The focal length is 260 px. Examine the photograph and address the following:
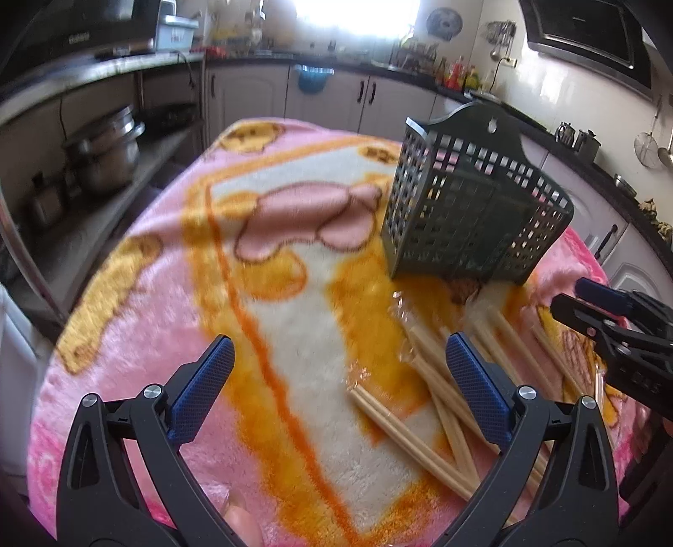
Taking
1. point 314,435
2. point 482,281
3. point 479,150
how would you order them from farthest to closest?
point 482,281, point 479,150, point 314,435

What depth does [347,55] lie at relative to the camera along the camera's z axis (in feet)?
3.977

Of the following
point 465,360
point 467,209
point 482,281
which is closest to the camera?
point 465,360

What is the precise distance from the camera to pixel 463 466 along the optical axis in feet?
0.373

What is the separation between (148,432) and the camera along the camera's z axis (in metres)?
0.044

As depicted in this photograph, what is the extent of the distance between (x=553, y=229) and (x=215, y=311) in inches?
12.31

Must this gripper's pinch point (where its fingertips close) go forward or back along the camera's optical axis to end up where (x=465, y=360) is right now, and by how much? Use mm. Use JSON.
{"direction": "back", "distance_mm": 42}

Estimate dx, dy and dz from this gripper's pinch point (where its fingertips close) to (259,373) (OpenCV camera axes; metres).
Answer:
(-0.048, 0.032, 0.019)

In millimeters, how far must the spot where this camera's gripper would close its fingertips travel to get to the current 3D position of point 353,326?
57

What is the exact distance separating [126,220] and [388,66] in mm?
1649

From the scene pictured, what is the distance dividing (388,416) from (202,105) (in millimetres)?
1418

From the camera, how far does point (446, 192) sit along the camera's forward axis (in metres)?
0.168

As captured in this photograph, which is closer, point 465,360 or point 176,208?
point 465,360

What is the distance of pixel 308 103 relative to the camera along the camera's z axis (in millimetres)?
1130

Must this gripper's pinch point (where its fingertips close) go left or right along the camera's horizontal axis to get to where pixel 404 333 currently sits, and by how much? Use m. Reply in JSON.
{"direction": "right", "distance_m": 0.052}

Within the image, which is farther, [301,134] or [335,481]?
[301,134]

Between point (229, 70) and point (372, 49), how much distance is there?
1.035 m

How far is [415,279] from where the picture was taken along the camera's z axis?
0.749ft

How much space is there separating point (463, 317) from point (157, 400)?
0.724ft

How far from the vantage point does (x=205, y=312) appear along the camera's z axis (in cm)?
17.3

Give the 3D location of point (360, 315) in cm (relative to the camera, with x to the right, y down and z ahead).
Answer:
(1.8, 3.5, 19.4)

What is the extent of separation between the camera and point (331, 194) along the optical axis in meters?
0.293

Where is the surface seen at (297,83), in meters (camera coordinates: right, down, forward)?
(-0.192, -0.915, 1.040)

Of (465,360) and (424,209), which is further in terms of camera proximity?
(424,209)

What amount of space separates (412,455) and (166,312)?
0.196 meters

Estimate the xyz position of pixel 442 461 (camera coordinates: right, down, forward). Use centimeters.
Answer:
(6.4, 11.7, 11.5)

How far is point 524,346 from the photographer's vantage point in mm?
184
